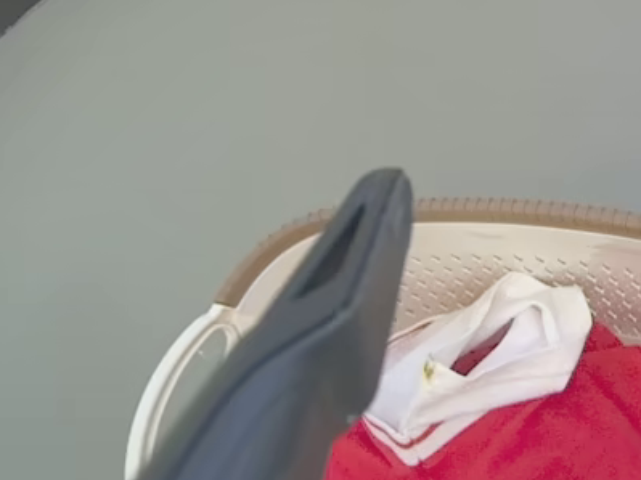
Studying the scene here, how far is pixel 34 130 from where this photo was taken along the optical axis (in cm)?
84.0

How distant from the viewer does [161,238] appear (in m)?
0.69

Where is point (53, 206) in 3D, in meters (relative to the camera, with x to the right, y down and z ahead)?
(-0.228, -0.033, 0.778)

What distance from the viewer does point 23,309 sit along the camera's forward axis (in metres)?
0.74

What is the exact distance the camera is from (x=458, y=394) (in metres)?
0.36

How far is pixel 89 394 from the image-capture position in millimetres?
664

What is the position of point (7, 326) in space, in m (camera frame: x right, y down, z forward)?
(-0.248, 0.067, 0.744)

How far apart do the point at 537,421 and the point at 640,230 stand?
99 mm

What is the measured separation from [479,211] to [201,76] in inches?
17.41

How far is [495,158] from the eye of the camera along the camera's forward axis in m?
0.54

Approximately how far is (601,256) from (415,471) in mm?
130

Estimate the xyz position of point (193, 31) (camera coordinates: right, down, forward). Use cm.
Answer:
(-11.7, -19.6, 77.3)

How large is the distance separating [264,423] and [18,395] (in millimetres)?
671

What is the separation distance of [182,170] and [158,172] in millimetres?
28

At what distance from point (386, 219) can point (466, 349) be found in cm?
29.6

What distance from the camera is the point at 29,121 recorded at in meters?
0.85

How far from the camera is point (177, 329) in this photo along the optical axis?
639mm

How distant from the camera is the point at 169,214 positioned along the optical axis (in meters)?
0.69
